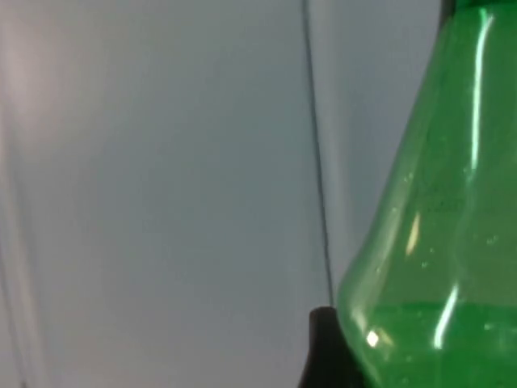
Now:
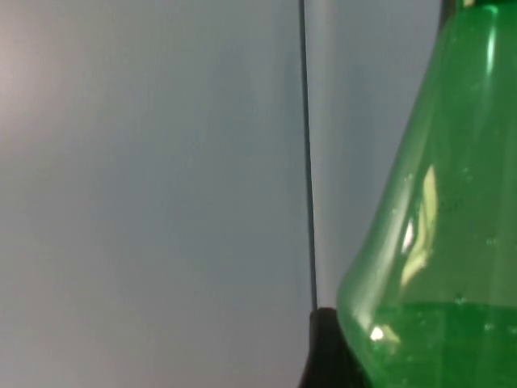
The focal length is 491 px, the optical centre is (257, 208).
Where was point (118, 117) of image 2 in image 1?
[189, 284]
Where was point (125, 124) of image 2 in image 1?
[196, 290]
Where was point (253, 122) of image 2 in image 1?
[299, 304]
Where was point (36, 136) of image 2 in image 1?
[122, 287]
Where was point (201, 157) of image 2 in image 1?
[260, 324]
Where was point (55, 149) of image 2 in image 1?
[139, 299]
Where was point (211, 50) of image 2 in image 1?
[261, 246]
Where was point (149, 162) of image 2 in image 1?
[218, 320]
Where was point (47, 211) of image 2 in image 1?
[136, 342]
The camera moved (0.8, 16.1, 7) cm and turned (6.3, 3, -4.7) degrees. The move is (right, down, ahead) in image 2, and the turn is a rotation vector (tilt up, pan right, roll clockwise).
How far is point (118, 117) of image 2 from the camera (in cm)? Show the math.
Match in image 1: (189, 284)
Lens distortion: small
Corrected for the turn = (189, 284) rotated by (-6.3, -3, 4.7) degrees = (152, 334)
Shift in y = 334 - 117 = 217 px
Pixels from centre = 334 - 208 = 126 px
Depth = (focal length * move down - pixels from centre * move ahead) / shift = (491 * 16.1 - 126 * 7) / 217 = (7905.1 - 882) / 217 = 7023.1 / 217 = 32.4 cm
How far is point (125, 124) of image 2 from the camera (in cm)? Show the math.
Match in image 1: (196, 290)
Lens distortion: small
Corrected for the turn = (196, 290) rotated by (-6.3, -3, 4.7) degrees = (159, 341)
Shift in y = 341 - 124 = 217 px
Pixels from centre = 341 - 208 = 133 px
Depth = (focal length * move down - pixels from centre * move ahead) / shift = (491 * 16.1 - 133 * 7) / 217 = (7905.1 - 931) / 217 = 6974.1 / 217 = 32.1 cm
